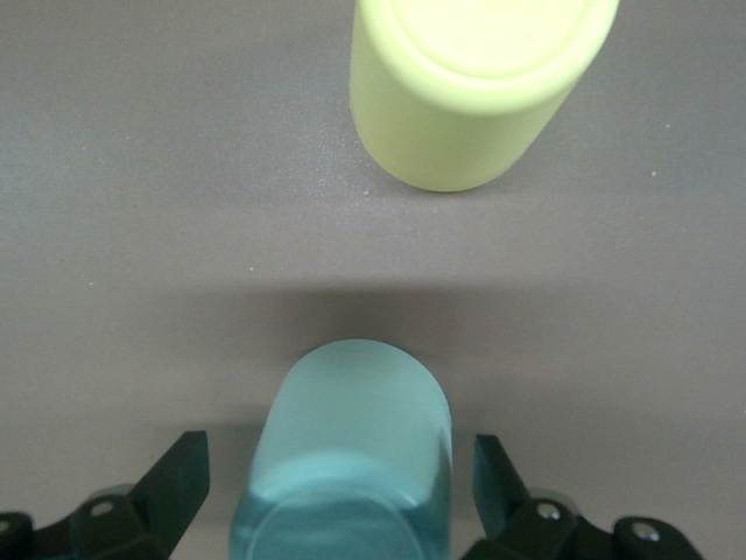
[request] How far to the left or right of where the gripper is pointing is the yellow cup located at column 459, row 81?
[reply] right 2.8 cm
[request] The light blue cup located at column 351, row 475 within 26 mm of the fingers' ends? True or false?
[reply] false
